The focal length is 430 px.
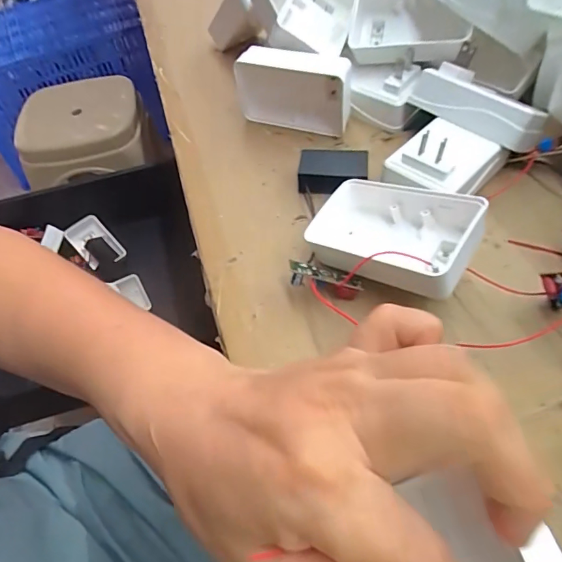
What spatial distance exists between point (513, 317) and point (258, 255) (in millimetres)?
155

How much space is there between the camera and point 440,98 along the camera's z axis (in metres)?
0.308

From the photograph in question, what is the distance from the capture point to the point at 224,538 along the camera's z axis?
0.129 m

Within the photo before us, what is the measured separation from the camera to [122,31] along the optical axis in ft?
4.931

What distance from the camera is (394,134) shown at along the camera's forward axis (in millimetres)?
340

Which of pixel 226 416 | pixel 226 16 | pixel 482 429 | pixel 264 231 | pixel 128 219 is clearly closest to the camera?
pixel 482 429

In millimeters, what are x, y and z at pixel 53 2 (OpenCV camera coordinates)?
(-885, -1079, 1646)

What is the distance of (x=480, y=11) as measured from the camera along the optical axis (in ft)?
0.971

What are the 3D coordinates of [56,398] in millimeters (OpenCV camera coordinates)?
(-250, 130, 474)

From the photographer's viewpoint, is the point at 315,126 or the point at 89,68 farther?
the point at 89,68

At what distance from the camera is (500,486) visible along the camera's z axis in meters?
0.112

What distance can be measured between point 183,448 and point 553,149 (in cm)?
30.4

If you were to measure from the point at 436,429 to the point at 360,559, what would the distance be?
0.038 meters

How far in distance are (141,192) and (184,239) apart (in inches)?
4.23

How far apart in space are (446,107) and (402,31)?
107 millimetres

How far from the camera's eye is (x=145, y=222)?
730 mm

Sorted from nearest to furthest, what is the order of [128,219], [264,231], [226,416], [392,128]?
[226,416], [264,231], [392,128], [128,219]

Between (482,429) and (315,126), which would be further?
(315,126)

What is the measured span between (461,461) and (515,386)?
124mm

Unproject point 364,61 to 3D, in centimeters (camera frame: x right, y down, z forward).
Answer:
(6.8, -17.8, 35.0)

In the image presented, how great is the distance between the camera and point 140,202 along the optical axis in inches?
27.85

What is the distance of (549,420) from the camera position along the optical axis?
20.9 centimetres
